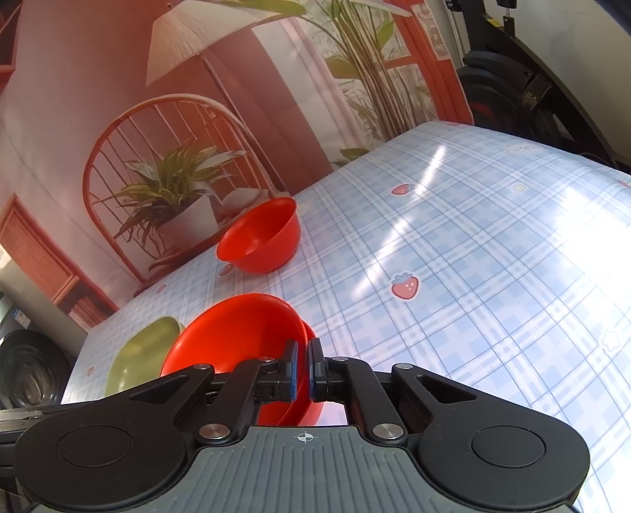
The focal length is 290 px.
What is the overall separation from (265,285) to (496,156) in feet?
1.135

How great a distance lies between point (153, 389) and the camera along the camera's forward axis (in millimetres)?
73

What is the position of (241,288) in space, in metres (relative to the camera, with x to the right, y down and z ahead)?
(-0.078, 0.017, 0.379)

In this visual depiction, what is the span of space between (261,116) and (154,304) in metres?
0.419

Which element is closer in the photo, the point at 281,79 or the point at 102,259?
the point at 281,79

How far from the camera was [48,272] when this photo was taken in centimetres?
59.0

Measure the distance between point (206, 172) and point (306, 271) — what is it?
1.232ft

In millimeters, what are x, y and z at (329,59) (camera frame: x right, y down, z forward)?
(57, -436, 478)

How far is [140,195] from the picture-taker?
1.841ft

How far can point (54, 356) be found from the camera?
1049mm

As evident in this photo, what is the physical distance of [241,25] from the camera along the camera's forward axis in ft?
1.318

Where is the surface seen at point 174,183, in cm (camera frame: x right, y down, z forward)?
(-27.0, -19.5, 56.4)

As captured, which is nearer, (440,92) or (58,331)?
(440,92)

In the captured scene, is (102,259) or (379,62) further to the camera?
(102,259)

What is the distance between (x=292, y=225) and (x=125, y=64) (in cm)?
49.3

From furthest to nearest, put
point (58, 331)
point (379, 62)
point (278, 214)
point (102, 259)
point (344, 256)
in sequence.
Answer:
point (58, 331)
point (102, 259)
point (379, 62)
point (278, 214)
point (344, 256)

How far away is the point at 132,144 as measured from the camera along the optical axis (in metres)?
0.492

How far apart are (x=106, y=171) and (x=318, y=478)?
2.232 ft

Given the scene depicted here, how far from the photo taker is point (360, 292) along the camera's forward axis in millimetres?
269

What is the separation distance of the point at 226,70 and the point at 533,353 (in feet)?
2.031

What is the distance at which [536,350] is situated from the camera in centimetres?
14.6

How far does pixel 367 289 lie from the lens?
26.8cm

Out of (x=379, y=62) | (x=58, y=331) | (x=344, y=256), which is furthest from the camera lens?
(x=58, y=331)
